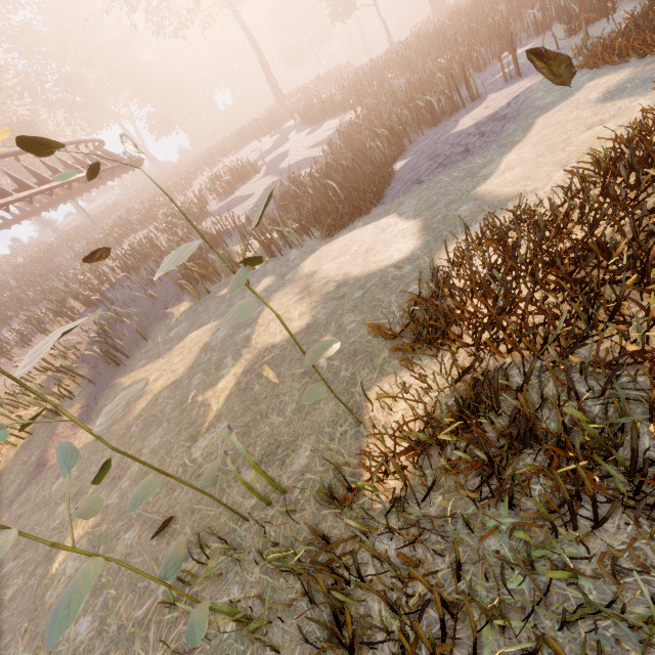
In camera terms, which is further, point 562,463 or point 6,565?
point 6,565

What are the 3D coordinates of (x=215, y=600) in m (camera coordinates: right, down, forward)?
(-0.99, 2.41, 2.89)

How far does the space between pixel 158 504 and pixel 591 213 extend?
6.40m

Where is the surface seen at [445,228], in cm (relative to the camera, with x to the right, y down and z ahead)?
(200, -167, 553)

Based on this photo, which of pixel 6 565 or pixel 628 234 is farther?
pixel 6 565

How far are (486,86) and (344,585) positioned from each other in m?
15.4

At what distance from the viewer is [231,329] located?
8117mm

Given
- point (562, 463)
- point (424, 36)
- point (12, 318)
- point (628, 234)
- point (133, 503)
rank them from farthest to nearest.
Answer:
point (12, 318) → point (424, 36) → point (628, 234) → point (133, 503) → point (562, 463)

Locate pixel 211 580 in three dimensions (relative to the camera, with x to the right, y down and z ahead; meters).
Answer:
(-1.09, 2.37, 3.06)

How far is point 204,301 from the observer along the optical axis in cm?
1166

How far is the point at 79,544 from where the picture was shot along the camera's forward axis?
15.9 ft

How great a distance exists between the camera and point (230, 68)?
74.5 metres

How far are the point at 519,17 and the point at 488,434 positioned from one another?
2312 centimetres

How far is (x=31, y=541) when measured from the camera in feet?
19.4

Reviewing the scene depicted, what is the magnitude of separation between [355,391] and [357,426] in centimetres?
50

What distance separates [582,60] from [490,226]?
21.1ft

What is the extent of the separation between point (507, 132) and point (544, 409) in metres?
7.23

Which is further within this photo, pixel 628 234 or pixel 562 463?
pixel 628 234

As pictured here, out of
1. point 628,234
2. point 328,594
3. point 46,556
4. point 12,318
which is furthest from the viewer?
point 12,318

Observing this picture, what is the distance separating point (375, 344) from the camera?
428 cm

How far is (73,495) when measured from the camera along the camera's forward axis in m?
6.27

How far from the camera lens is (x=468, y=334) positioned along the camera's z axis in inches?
127

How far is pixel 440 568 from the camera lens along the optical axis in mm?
2137
